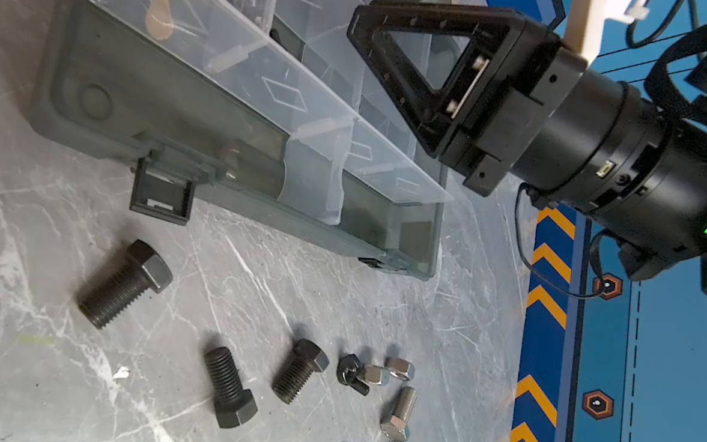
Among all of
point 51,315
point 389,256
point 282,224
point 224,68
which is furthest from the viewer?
point 389,256

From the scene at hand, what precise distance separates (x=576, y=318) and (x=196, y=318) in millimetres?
775

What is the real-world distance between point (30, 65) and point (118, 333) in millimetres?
118

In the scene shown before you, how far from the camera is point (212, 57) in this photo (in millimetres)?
206

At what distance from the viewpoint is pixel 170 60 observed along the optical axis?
209mm

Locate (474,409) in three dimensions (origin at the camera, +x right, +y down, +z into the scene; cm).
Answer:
(16.5, 24.9, 57.5)

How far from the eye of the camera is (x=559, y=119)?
0.213m

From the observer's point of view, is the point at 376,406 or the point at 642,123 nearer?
the point at 642,123

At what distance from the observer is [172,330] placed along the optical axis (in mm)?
205

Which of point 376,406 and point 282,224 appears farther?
point 376,406

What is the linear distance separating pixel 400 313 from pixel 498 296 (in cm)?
30.2

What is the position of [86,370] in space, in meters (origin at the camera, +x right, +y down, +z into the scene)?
(-0.126, 0.066, 0.169)

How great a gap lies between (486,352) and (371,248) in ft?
1.354

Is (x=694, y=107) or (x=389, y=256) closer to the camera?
(x=694, y=107)

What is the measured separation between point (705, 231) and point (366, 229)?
0.207 meters

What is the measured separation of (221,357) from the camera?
21.6 cm

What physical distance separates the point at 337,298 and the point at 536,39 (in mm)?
204

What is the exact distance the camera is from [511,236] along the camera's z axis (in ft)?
2.296

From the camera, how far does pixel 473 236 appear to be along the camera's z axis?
0.566 m

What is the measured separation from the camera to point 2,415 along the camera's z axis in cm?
14.1

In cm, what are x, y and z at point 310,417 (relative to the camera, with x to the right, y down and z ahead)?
(-3.4, 14.2, 29.7)

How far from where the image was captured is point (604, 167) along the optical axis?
0.218 metres

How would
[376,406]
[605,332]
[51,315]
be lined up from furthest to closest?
1. [605,332]
2. [376,406]
3. [51,315]
